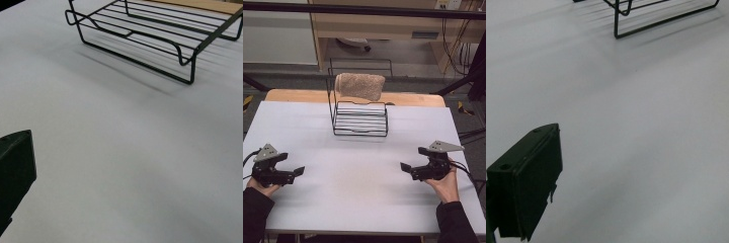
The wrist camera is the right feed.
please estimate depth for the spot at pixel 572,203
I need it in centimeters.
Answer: Maybe 14.9 cm.
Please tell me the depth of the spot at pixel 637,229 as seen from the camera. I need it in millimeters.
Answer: Depth: 139 mm.
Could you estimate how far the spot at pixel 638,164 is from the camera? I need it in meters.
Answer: Around 0.167 m.
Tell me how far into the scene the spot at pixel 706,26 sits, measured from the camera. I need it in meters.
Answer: Looks like 0.295 m.
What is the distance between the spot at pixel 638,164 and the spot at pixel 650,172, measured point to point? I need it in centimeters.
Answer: Just about 1.1 cm.
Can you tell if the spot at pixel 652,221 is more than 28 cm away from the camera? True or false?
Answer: False.
